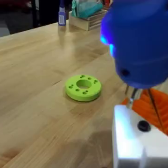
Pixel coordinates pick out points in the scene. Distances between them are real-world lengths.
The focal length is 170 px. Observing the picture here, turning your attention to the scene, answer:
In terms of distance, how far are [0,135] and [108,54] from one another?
16.43 inches

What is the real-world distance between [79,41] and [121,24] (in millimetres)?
614

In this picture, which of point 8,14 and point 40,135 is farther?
point 8,14

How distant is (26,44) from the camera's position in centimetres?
61.2

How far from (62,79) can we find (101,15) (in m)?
0.524

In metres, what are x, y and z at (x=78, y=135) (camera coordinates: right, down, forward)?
(-0.011, 0.099, 0.331)

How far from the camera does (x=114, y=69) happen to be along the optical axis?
52.8 cm

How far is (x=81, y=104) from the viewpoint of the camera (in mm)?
396

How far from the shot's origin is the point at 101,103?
40.5 cm

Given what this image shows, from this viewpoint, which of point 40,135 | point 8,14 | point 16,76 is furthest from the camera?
point 8,14

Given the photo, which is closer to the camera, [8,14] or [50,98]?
[50,98]

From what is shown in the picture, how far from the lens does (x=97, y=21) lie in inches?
32.42

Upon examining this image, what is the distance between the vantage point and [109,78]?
0.489 metres

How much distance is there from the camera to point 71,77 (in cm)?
44.3

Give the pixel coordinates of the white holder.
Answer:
(163, 139)

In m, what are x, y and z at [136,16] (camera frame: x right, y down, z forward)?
(0.022, -0.029, 0.069)

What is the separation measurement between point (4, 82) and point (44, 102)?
0.120 meters

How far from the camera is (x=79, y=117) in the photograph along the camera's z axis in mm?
366
